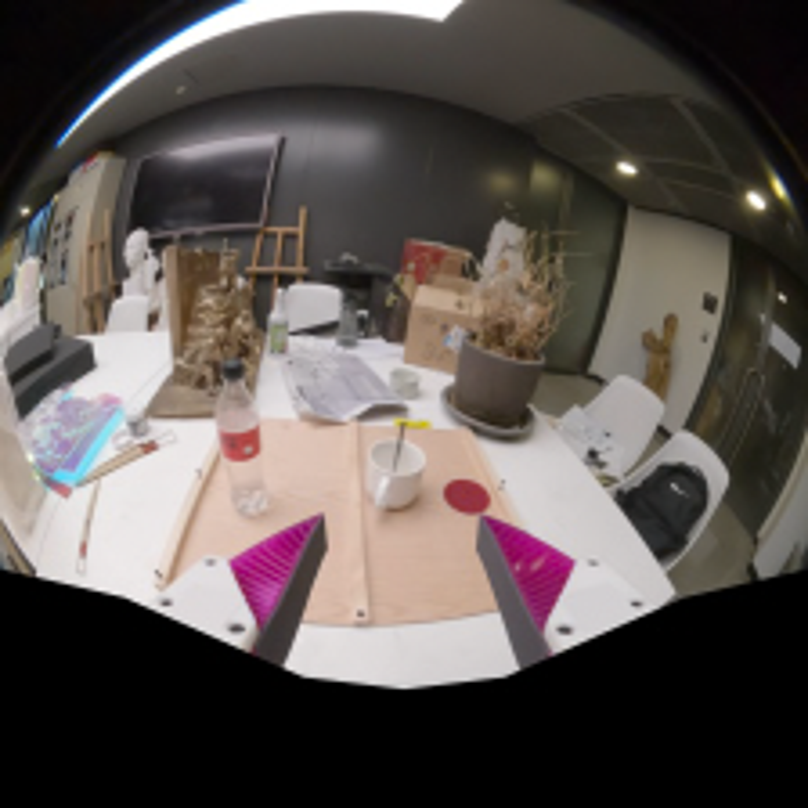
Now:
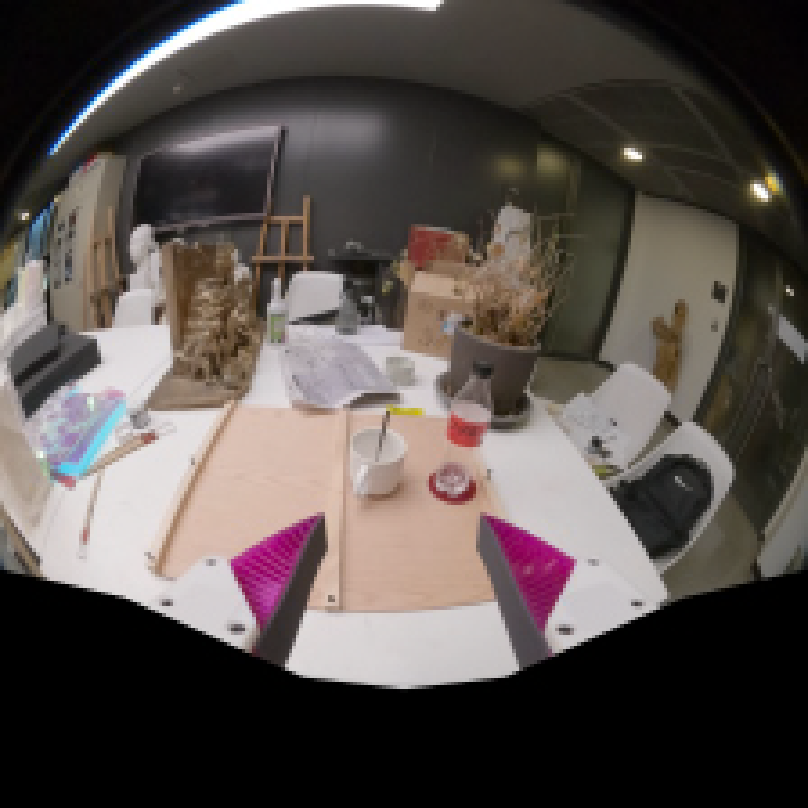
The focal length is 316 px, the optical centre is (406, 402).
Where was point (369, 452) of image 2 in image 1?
[388, 463]
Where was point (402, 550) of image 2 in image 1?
[425, 561]
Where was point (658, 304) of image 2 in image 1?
[648, 317]
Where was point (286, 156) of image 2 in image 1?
[284, 166]
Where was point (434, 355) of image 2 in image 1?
[437, 369]
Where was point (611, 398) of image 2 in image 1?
[605, 410]
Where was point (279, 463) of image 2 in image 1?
[291, 476]
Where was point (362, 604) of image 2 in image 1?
[391, 617]
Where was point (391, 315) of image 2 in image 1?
[385, 329]
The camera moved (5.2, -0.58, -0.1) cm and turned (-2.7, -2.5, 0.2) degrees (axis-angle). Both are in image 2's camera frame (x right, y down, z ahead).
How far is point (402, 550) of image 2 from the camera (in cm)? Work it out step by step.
Match in image 1: (425, 561)
Lens distortion: too large to triangulate
Depth by eye ≈ 42.4 cm
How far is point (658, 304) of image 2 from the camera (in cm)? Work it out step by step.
Match in image 1: (648, 317)
Lens distortion: too large to triangulate
Depth by eye ≈ 268.1 cm
